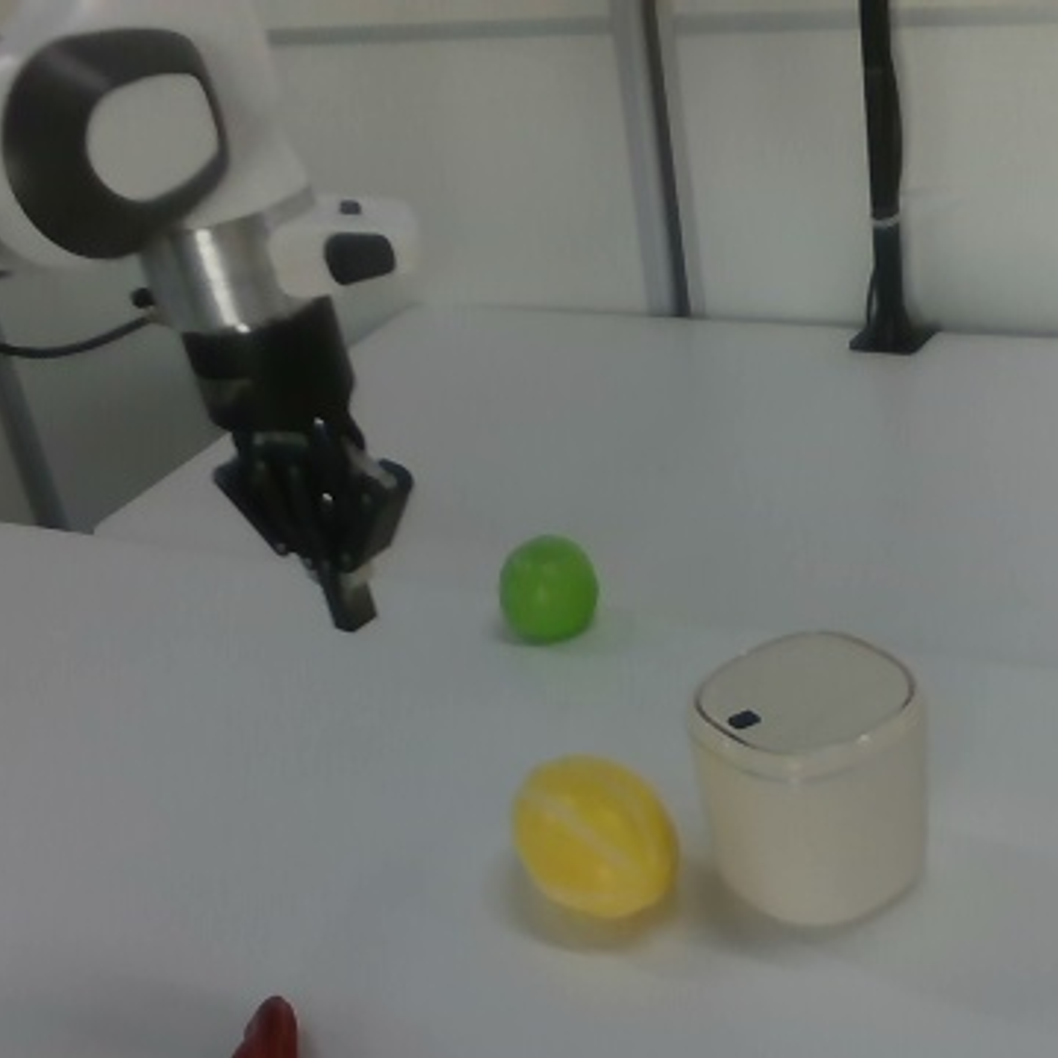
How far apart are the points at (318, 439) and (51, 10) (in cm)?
22.8
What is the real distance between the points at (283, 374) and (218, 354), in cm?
3.1
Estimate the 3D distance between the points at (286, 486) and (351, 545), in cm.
4.7
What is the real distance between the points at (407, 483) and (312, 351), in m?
0.078
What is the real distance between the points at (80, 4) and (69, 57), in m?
0.034
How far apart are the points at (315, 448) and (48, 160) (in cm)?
20.9
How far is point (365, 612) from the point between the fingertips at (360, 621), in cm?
1.8
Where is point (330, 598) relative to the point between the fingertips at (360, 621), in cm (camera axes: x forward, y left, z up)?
-1.6, 1.3, 1.2
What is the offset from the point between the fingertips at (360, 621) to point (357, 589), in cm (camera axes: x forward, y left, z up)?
-2.5, -0.2, 1.6
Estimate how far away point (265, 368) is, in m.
0.846
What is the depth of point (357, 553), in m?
0.905
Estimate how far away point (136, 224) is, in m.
0.740
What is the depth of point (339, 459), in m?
0.875
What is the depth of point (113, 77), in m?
0.715
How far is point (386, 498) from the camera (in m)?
0.875
